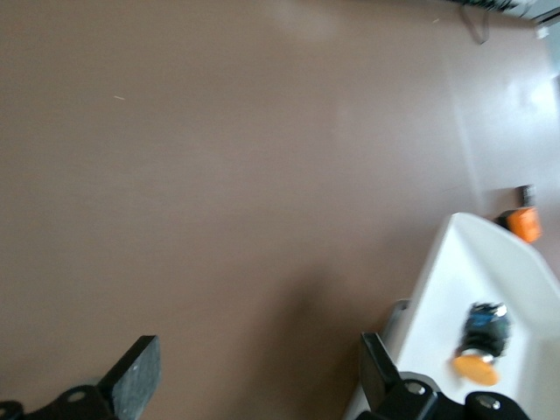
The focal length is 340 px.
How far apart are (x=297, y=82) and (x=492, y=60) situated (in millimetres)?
742

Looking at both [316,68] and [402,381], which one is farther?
[316,68]

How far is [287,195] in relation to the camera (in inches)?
19.87

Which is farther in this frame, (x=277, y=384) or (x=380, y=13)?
(x=380, y=13)

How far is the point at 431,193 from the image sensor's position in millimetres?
719

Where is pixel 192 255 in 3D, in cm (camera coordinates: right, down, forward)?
(-11.1, 5.0, 41.4)

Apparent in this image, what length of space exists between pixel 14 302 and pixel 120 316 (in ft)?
0.309

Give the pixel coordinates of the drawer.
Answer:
(455, 280)

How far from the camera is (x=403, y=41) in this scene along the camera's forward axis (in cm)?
71.3

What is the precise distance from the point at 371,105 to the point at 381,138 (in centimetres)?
6.4

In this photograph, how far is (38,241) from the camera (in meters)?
0.329

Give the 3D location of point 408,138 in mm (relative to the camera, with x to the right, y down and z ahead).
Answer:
(255, -153, 688)

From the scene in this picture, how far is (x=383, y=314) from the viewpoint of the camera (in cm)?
59.6

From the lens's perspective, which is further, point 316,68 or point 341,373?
point 316,68

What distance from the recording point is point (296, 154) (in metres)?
0.522

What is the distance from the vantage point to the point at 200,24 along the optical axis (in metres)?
0.451

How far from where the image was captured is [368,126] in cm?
62.3

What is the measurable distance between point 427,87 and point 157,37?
585 mm

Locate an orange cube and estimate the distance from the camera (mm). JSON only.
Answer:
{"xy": [526, 223], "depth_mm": 782}
